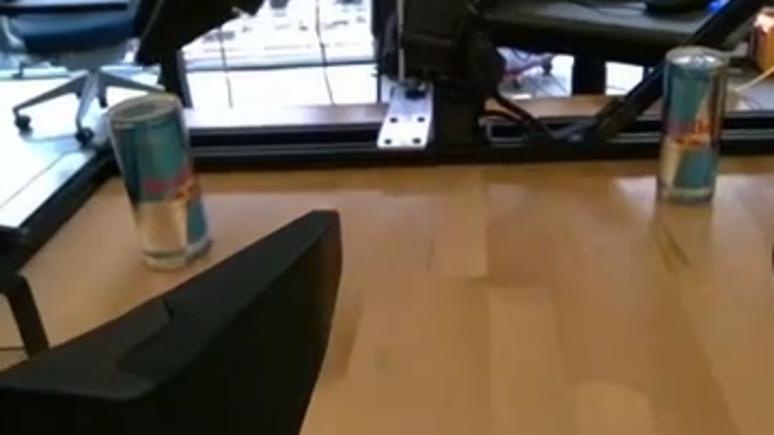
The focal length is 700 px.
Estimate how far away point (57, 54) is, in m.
2.87
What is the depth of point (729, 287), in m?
0.52
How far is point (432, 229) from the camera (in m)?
0.61
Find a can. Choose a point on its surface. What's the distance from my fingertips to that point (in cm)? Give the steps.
Where the fingertips would meet: pixel (541, 239), depth ≈ 11.0 cm
Can: pixel (147, 121), depth ≈ 51.4 cm
Ahead = object depth - fingertip depth = 51.4 - 11.0 = 40.4 cm
Right of the fingertips ≈ -25.3 cm
Down from the fingertips ≈ -1.6 cm
Distance = sqrt(ahead^2 + right^2 + down^2) = sqrt(40.4^2 + (-25.3)^2 + (-1.6)^2) = 47.7 cm
